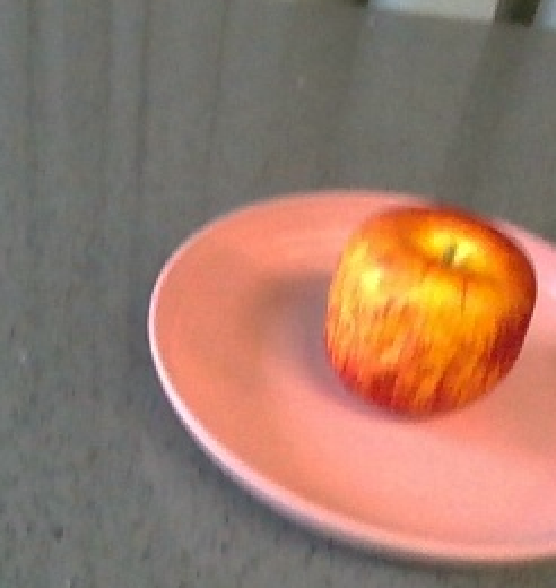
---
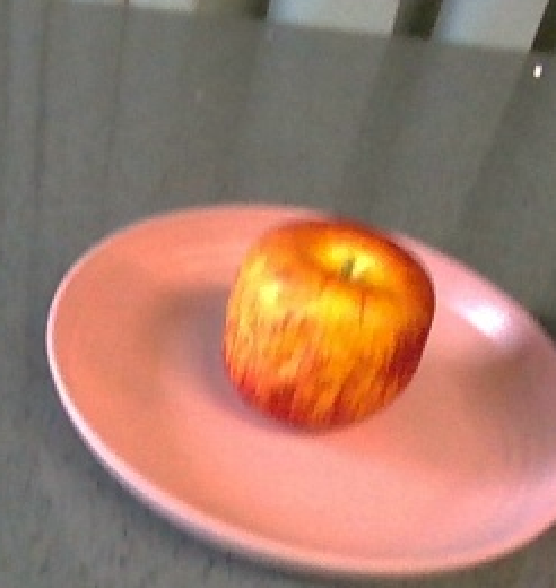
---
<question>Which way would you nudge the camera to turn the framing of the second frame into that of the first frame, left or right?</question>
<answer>Left</answer>
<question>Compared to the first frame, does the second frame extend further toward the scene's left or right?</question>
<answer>Right</answer>
